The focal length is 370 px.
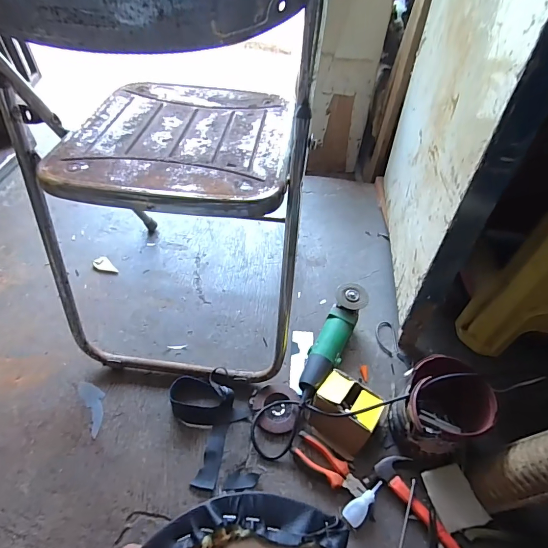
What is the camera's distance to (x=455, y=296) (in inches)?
34.35

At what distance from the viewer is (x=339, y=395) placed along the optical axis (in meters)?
0.699

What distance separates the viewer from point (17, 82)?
1.674 feet

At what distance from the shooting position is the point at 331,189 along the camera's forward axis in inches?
48.17

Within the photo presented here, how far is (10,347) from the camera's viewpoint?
0.807m

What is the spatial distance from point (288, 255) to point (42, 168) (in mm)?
384

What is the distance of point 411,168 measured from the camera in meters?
0.863

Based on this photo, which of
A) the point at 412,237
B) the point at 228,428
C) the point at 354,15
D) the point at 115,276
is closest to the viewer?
the point at 228,428

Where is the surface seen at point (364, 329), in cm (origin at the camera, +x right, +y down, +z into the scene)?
(21.5, 13.0, 87.6)

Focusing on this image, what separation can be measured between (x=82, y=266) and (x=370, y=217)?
825mm

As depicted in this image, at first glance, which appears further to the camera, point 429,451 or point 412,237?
point 412,237

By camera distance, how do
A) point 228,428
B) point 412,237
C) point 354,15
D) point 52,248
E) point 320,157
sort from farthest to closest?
point 320,157 > point 354,15 > point 412,237 > point 228,428 > point 52,248

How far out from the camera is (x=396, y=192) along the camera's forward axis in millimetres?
984

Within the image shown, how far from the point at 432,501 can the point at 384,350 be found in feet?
0.975

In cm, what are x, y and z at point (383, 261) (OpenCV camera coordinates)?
(29.5, -3.4, 99.8)

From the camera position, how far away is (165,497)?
0.634m

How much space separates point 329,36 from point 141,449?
124.2 centimetres

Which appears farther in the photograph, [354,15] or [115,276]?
[354,15]

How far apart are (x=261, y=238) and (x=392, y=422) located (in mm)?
579

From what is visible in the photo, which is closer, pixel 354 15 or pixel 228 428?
pixel 228 428

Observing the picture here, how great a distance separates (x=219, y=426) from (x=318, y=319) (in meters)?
0.330

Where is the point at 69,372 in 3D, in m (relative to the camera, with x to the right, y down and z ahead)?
(-0.424, 0.205, 0.769)

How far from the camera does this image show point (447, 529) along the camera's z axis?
611mm
